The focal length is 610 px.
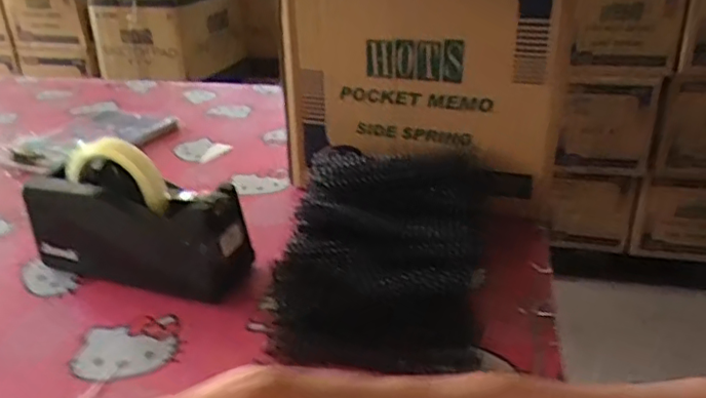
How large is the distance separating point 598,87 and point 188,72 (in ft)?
4.26

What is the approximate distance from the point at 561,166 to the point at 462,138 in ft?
4.11

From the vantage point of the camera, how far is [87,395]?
0.45 meters

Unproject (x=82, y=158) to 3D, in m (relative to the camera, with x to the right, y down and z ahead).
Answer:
(-0.248, -0.037, 0.562)

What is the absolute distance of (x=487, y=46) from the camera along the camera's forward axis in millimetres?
572

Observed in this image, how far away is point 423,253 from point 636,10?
1330 millimetres

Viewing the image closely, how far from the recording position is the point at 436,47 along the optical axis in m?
0.61

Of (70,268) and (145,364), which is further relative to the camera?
(70,268)

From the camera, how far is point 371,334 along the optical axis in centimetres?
48.0

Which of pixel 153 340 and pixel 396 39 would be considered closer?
pixel 153 340

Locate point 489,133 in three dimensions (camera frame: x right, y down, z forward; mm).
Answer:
(142, -67, 635)

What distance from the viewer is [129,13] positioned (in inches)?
76.37

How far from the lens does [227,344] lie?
501 millimetres

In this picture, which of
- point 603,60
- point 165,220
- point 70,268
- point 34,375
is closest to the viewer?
point 34,375

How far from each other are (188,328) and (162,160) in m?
0.37

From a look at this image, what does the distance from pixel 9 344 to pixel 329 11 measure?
0.43 meters

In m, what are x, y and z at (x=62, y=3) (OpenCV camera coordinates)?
(-0.993, -0.667, 2.095)

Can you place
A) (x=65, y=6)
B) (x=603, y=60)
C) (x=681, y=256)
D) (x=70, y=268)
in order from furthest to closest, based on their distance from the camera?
1. (x=65, y=6)
2. (x=681, y=256)
3. (x=603, y=60)
4. (x=70, y=268)

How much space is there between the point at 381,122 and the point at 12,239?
41.4cm

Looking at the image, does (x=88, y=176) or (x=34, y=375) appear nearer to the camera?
(x=34, y=375)

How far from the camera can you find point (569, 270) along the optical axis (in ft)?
6.57

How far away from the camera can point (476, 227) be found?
60.2 centimetres

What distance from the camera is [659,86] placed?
167.3 cm
